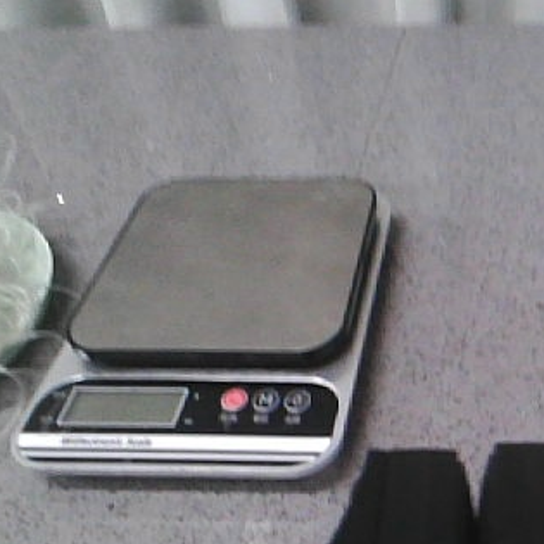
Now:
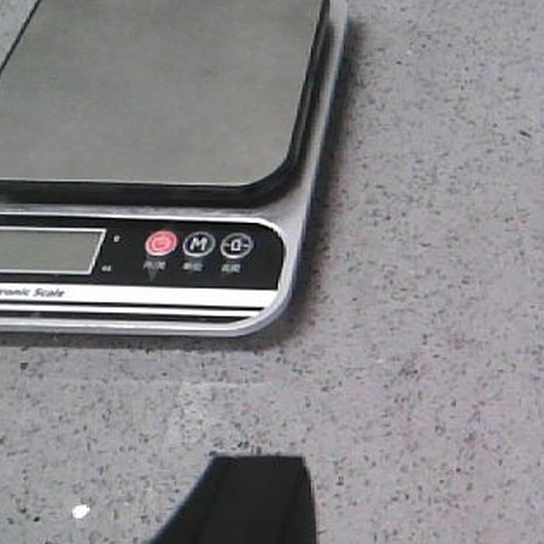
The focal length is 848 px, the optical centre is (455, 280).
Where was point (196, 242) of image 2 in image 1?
[263, 398]
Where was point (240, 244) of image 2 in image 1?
[301, 399]
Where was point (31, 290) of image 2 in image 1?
[124, 440]
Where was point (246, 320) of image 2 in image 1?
[305, 464]
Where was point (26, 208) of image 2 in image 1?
[122, 371]
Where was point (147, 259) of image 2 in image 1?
[222, 413]
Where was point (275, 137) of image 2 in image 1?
[331, 311]
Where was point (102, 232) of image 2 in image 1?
[185, 391]
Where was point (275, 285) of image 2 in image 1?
[330, 434]
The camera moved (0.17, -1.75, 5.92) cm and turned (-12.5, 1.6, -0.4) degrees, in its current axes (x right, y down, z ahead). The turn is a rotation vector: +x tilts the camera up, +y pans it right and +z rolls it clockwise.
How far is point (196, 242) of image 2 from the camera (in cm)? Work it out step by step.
Match in image 1: (263, 398)
Lens distortion: small
Without the rotation = (263, 398) rotated by (12.5, -1.6, 0.4) degrees = (239, 211)
Shift in x = 239 - 196 = 43 px
Pixels from centre = 239 - 455 = -216 px
Depth = (focal length · move right - pixels from centre · move ahead) / shift = (848 · 0.17 - (-216) · 5.92) / 43 = (144.16 - (-1278.72)) / 43 = 1422.88 / 43 = 33.1 cm
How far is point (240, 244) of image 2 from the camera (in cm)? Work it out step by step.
Match in image 1: (301, 399)
Lens distortion: small
Without the rotation = (301, 399) rotated by (12.5, -1.6, 0.4) degrees = (277, 212)
Shift in x = 277 - 240 = 37 px
Pixels from centre = 277 - 455 = -178 px
Depth = (focal length · move right - pixels from centre · move ahead) / shift = (848 · 0.17 - (-178) · 5.92) / 37 = (144.16 - (-1053.76)) / 37 = 1197.92 / 37 = 32.4 cm
